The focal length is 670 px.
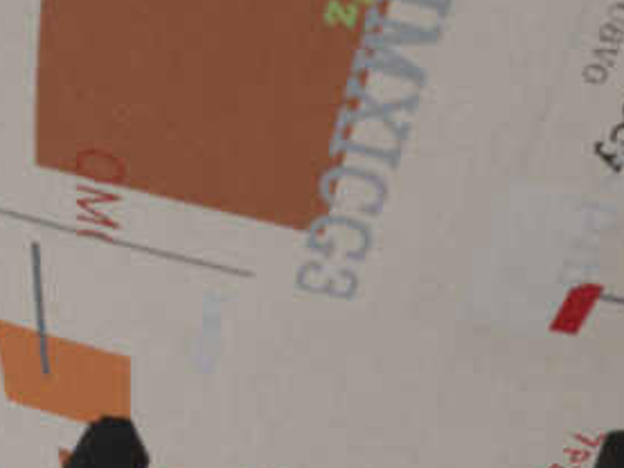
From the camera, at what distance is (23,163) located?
0.506 feet

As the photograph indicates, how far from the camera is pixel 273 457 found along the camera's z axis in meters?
0.210

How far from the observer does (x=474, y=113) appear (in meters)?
0.136

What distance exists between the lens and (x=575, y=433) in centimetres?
19.3

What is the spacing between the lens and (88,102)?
14.3 centimetres

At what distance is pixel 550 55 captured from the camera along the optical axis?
0.126 meters
